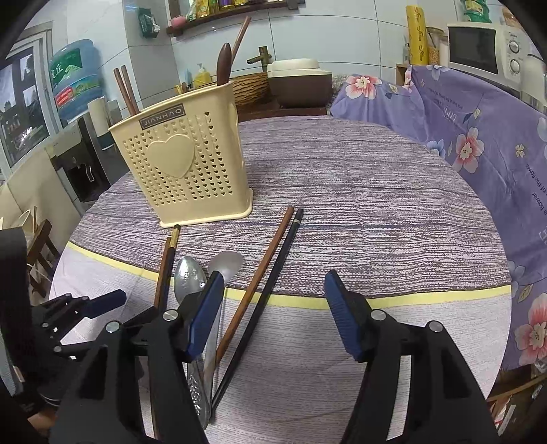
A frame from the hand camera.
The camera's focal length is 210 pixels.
Weighing the spot at pixel (125,96) against the spot at pixel (386,316) for camera distance, the nearer is the spot at pixel (386,316).
Seen from the camera, the spot at pixel (344,229) lies at a depth of 21.9 centimetres.
As for the spot at pixel (444,238) and the spot at pixel (223,378), the farther away is the spot at pixel (444,238).
The distance between the lens and the spot at pixel (329,109) is 66.8 centimetres.
The distance from the camera to the spot at pixel (295,207) is 25.7 centimetres.
